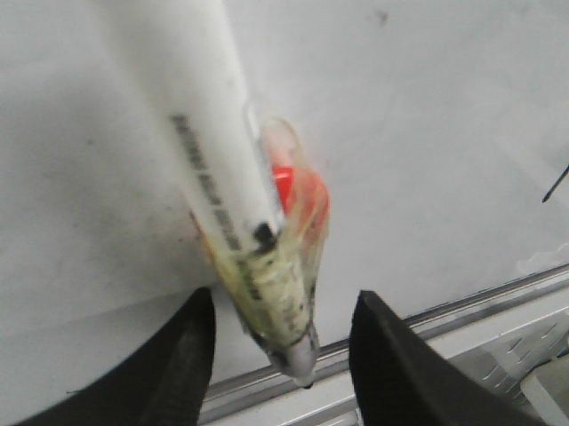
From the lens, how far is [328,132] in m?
0.104

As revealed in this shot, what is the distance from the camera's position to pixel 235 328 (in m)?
0.143

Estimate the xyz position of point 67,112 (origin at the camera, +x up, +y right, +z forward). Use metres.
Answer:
(0.014, -0.037, 0.075)

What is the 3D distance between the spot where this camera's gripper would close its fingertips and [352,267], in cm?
4.0

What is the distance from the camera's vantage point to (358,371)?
104 mm

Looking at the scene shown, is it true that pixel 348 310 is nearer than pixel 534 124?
No

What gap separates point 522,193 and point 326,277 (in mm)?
81

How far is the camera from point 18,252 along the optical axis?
0.090 metres

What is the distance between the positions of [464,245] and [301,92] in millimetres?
111

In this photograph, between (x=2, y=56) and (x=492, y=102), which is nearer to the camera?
(x=2, y=56)

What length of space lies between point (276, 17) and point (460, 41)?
0.156 ft

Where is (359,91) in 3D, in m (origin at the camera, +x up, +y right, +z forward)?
(0.023, 0.017, 0.099)

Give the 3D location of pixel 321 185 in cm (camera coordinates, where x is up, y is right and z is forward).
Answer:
(0.2, 0.9, 10.3)

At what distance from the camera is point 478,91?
0.382ft

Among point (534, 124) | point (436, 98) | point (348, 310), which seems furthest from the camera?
point (348, 310)

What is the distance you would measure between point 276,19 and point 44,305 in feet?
0.267

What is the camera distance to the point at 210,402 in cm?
16.5

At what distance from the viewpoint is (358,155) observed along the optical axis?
0.371ft

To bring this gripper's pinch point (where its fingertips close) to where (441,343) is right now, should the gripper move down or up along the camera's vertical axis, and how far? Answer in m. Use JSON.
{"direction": "down", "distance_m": 0.051}

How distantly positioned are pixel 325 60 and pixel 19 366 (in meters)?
0.106

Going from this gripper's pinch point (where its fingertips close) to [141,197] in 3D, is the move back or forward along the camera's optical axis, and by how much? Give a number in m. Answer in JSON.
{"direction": "back", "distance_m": 0.023}

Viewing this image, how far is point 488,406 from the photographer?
6.8 centimetres

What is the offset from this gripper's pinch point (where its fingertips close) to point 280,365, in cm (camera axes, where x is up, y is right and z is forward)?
(-1.1, -0.1, -0.3)

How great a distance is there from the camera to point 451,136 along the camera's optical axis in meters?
0.124

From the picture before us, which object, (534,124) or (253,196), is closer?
(253,196)

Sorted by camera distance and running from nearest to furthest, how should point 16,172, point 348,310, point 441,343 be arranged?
point 16,172 < point 348,310 < point 441,343

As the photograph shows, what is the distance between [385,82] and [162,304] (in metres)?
0.081
